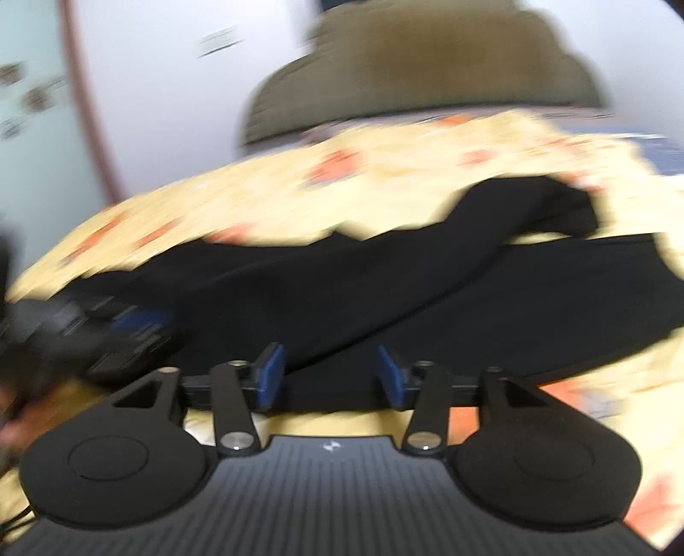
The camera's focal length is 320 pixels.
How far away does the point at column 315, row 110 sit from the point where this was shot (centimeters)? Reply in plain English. The point at column 315, row 110 is at a depth of 122.4 centimeters.
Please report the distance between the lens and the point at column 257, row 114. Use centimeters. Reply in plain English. The camera sees the point at column 257, row 114 at a depth of 121.2 centimeters.
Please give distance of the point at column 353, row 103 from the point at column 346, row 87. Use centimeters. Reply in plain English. The distance from the point at column 353, row 103 to the point at column 346, row 87 is 8.2 centimeters.
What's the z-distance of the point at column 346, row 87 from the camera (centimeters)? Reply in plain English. In this image, the depth of the point at column 346, row 87 is roughly 117.7 centimeters.
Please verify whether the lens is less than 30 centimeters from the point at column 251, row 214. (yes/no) No.
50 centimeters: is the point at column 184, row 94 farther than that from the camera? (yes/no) Yes.
